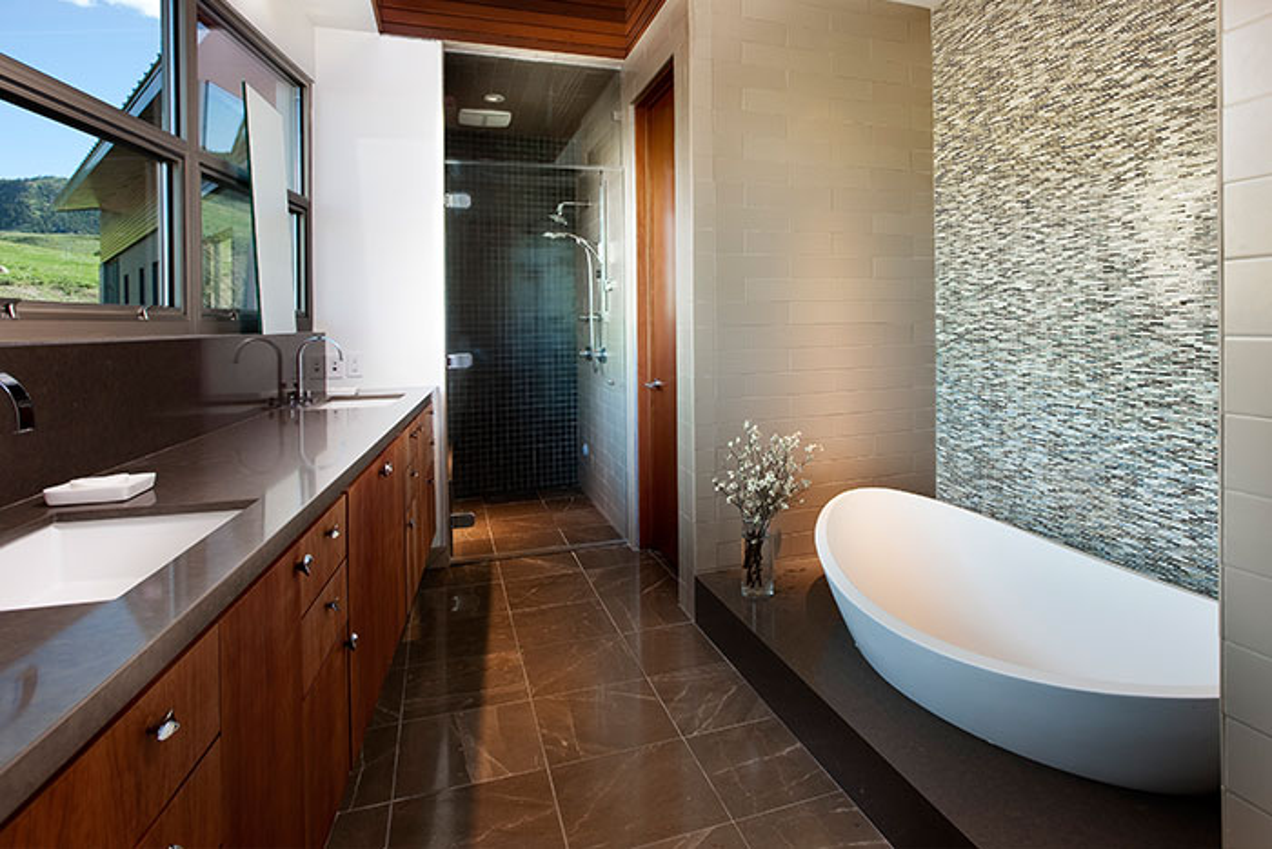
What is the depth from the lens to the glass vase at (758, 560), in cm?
287.5
